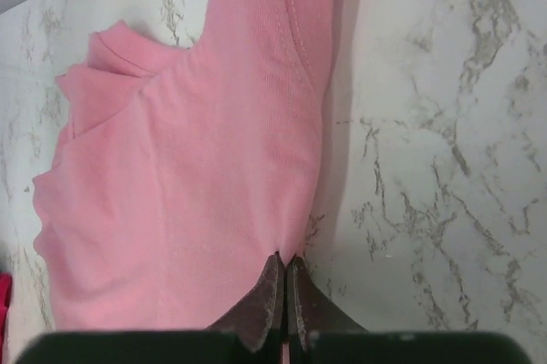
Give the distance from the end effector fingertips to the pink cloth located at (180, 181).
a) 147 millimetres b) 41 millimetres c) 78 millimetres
c
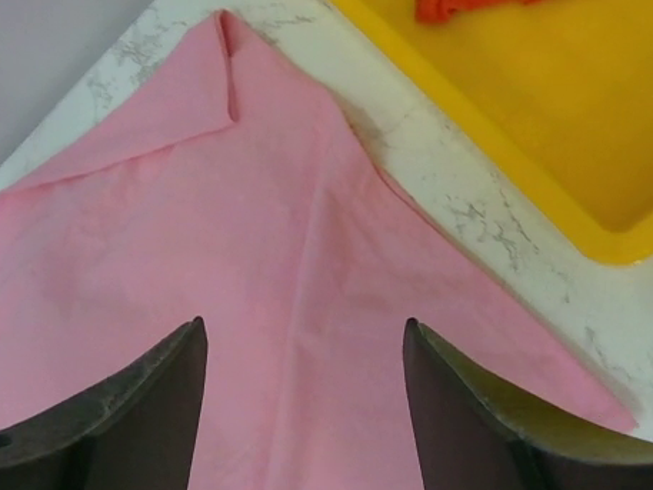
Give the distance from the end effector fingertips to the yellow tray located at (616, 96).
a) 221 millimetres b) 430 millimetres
a
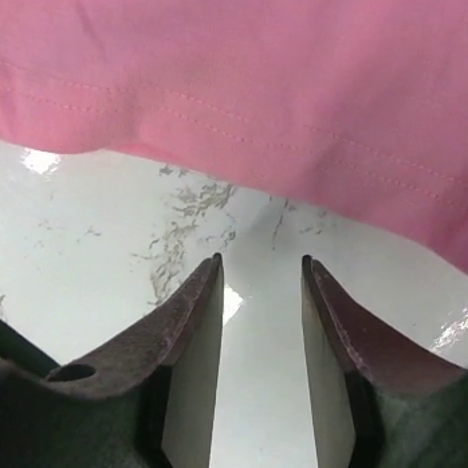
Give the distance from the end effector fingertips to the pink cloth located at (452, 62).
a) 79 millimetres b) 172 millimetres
a
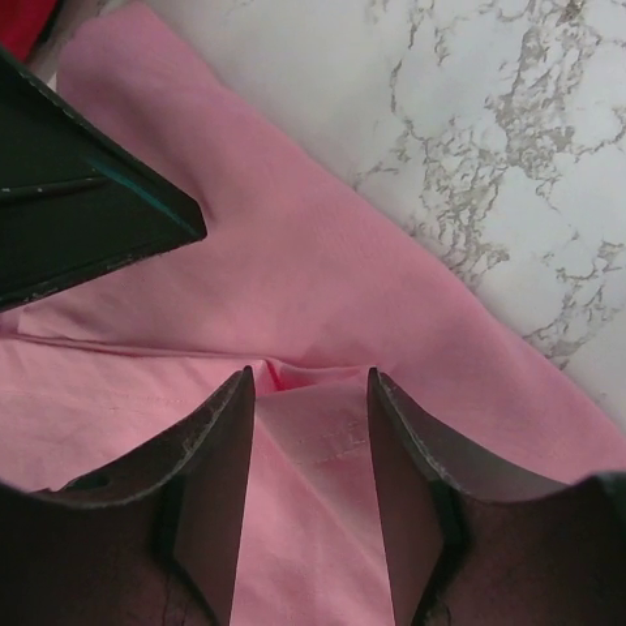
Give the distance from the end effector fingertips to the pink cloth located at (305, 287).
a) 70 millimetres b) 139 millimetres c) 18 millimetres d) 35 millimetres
d
